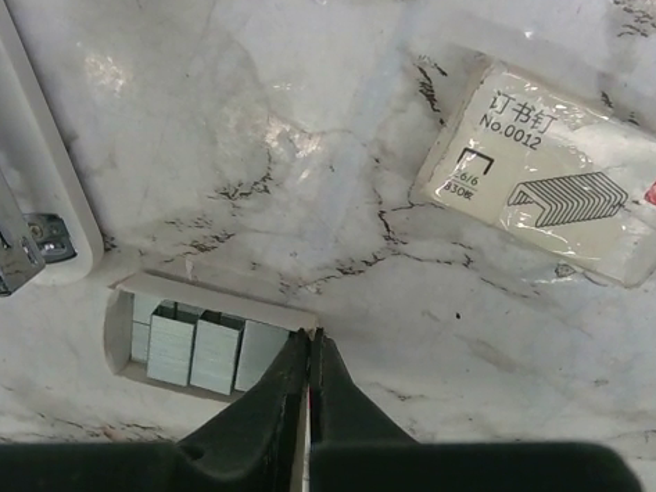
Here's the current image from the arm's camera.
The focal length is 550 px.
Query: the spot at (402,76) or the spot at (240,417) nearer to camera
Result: The spot at (240,417)
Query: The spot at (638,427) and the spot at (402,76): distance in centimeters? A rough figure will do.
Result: 12 cm
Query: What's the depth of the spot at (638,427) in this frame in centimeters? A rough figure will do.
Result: 15 cm
